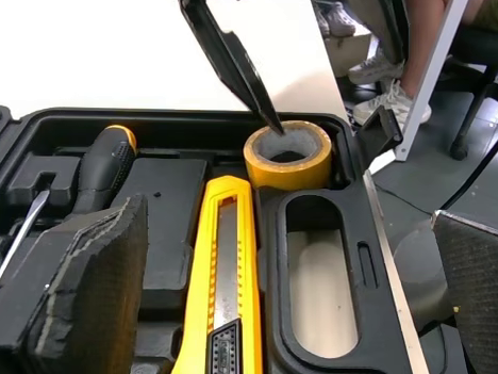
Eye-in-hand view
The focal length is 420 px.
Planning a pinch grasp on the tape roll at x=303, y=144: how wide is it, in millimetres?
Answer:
45 millimetres.
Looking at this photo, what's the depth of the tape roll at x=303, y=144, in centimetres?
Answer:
23.5 centimetres.
